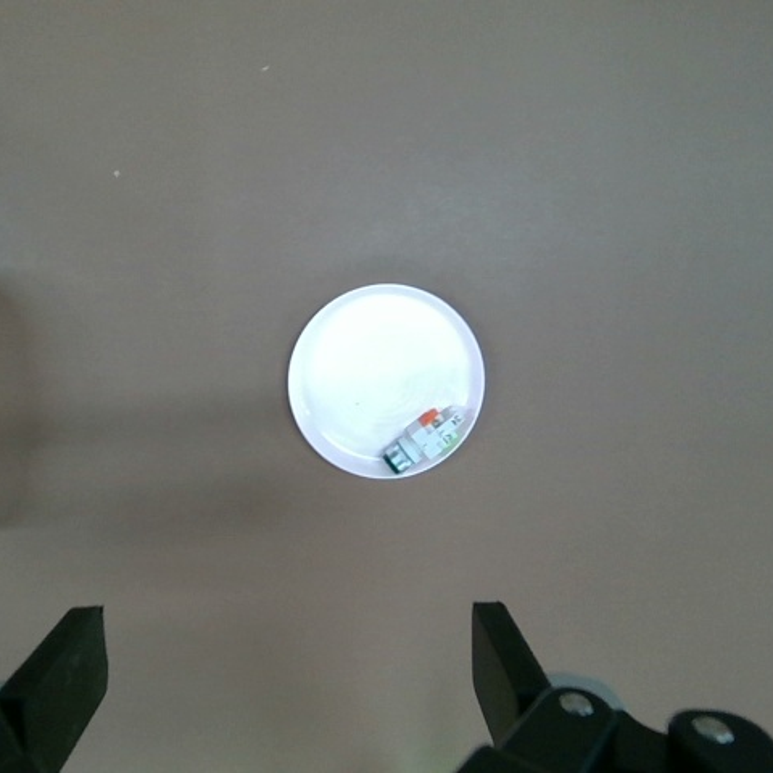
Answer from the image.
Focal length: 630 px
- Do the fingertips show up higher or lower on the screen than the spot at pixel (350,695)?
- Higher
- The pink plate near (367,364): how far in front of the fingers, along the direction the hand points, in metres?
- 0.441 metres
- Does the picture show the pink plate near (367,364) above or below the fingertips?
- Above
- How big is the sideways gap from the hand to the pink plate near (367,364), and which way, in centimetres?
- Right 5.1 centimetres
